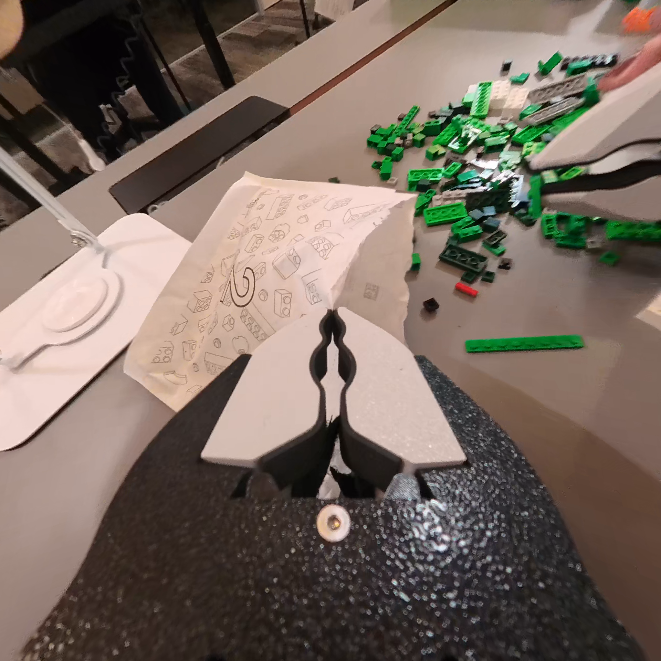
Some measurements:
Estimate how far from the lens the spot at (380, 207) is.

approx. 15.3 cm

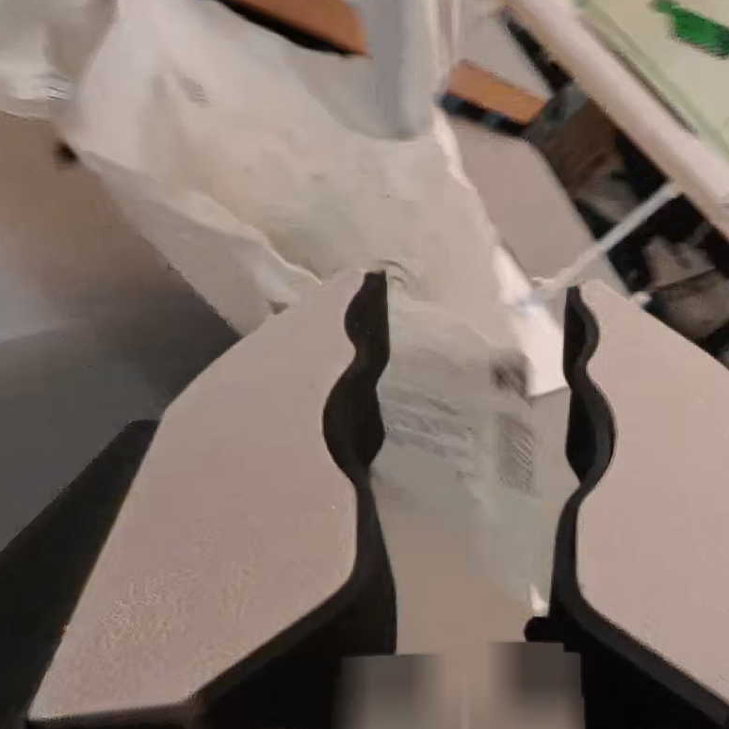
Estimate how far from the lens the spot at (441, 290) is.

approx. 18.2 cm

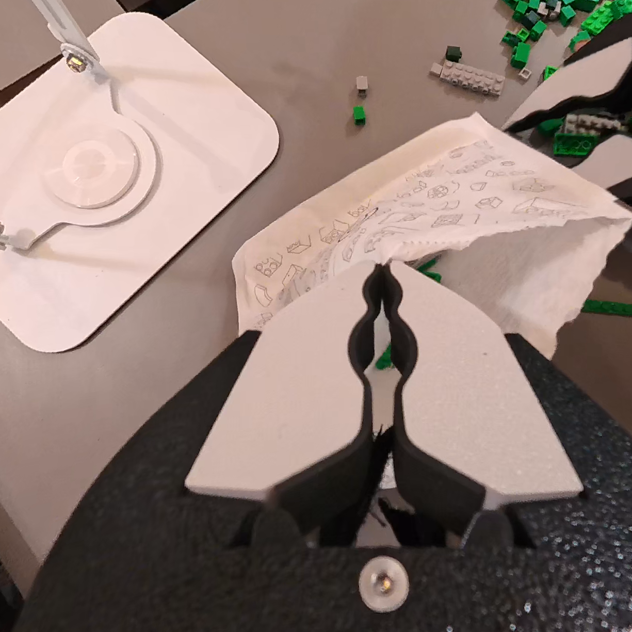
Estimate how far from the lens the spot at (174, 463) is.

approx. 7.3 cm

